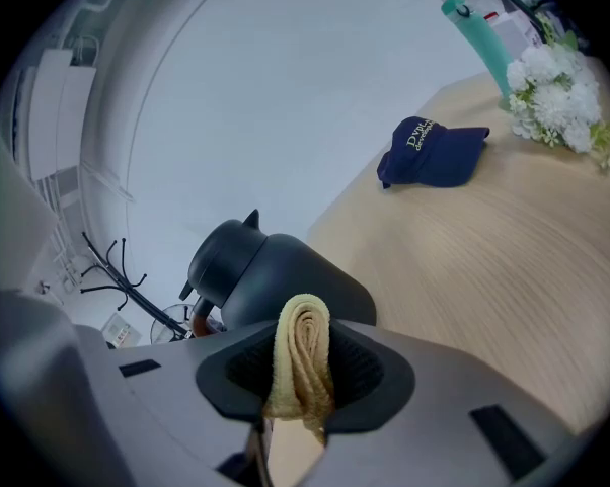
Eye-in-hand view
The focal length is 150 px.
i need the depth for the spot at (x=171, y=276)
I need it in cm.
132.1 cm

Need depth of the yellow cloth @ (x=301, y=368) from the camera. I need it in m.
0.077 m

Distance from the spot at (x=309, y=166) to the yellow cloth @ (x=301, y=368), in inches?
31.1 in

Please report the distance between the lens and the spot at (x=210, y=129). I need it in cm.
64.3 cm

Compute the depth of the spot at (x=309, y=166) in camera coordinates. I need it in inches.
28.4 in

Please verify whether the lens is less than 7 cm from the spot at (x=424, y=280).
No

